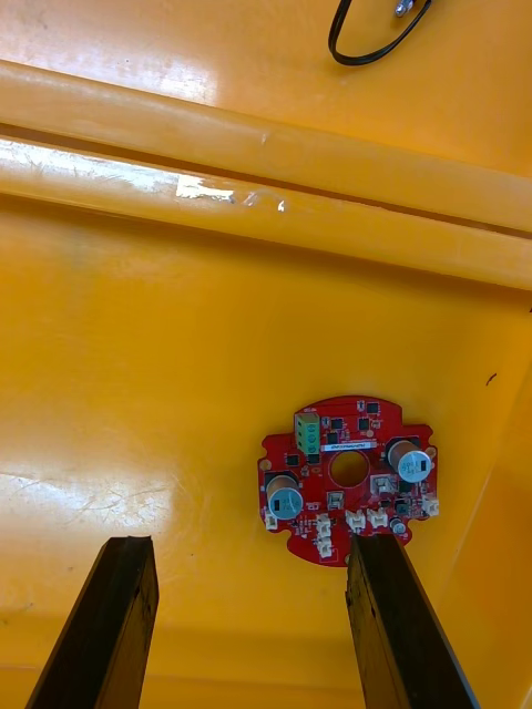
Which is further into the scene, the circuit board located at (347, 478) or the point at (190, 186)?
circuit board located at (347, 478)
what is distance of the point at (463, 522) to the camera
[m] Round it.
0.24
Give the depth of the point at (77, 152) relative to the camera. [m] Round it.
0.12
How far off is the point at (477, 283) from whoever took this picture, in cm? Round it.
14
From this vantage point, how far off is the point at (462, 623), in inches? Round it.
10
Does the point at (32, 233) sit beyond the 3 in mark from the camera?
Yep.
